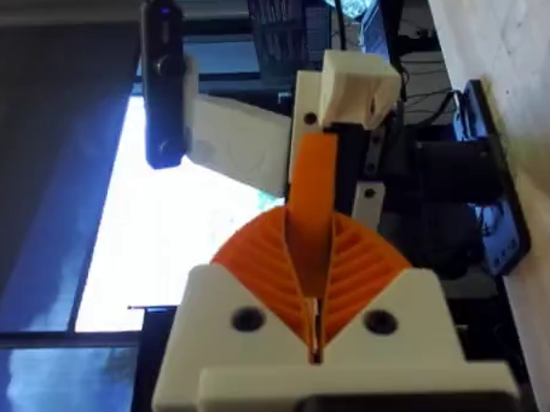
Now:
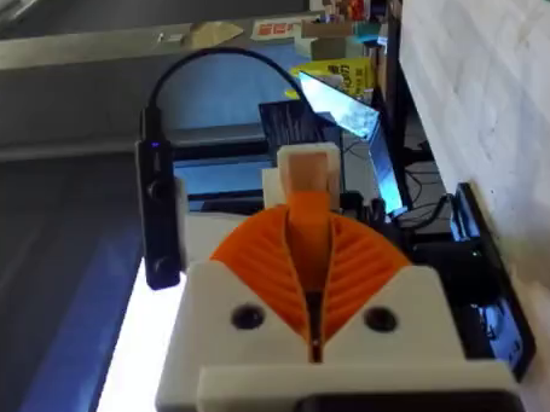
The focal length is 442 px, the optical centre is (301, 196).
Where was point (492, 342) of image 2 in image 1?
[485, 238]
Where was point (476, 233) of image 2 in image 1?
[483, 133]
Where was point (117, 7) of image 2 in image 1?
out of view
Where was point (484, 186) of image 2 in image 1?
[498, 86]
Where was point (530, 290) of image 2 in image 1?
[534, 194]
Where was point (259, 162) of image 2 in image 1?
[239, 42]
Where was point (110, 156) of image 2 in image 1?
[77, 27]
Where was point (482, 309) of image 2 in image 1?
[480, 208]
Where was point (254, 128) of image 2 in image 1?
[237, 4]
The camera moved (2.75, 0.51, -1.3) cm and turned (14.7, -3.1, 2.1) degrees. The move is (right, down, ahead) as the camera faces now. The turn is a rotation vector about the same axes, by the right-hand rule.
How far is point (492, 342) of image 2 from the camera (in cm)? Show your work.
Match in image 1: (485, 238)
Lens distortion: small
Without the rotation = (485, 238) rotated by (-14.7, 3.1, -2.1) degrees = (530, 353)
Parallax in x = 530 - 492 = 38 px
Pixels from centre = 530 - 301 = 229 px
Depth = (focal length × move right - pixels from centre × move ahead) / parallax = (442 × 2.75 - 229 × (-1.3)) / 38 = (1215.5 - (-297.7)) / 38 = 1513.2 / 38 = 39.8 cm
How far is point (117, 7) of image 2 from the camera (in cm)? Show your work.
Match in image 1: out of view, so can't triangulate
Depth ≈ 316.6 cm
